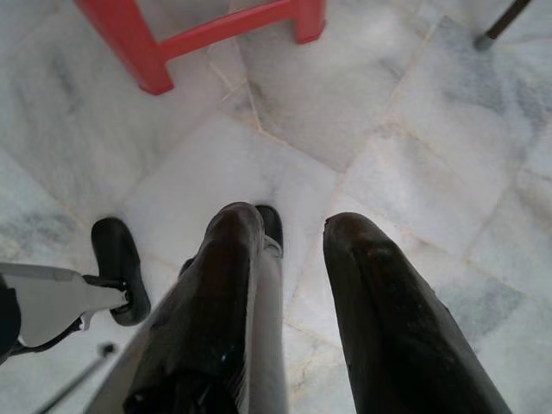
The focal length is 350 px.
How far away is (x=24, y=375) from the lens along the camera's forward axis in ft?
2.15

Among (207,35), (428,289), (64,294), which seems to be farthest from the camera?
(207,35)

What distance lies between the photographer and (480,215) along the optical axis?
2.100 ft

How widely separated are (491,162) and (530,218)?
131 millimetres

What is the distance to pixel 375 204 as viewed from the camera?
0.64 metres

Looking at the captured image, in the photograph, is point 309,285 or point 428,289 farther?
point 309,285

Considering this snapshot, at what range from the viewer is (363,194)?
24.97 inches

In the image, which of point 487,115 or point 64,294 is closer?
point 64,294

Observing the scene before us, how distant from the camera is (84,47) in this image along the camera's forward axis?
614 millimetres

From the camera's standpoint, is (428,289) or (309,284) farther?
(309,284)

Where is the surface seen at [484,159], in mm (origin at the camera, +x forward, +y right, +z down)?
(634, 390, -77)

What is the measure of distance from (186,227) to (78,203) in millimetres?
202

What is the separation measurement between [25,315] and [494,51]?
2.620ft

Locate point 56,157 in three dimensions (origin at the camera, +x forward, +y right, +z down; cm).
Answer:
(62.6, -39.1, -7.9)

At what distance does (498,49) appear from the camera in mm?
622

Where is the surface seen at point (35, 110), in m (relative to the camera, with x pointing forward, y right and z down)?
(0.621, -0.424, -0.161)

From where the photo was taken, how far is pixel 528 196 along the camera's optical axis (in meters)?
0.64

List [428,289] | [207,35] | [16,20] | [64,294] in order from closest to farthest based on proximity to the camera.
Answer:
[428,289] < [64,294] < [207,35] < [16,20]

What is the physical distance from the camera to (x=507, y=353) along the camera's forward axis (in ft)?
2.15

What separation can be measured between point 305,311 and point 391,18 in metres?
0.55

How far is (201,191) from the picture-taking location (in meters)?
0.63

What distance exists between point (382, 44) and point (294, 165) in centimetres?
26.8

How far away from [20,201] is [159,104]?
1.018 ft
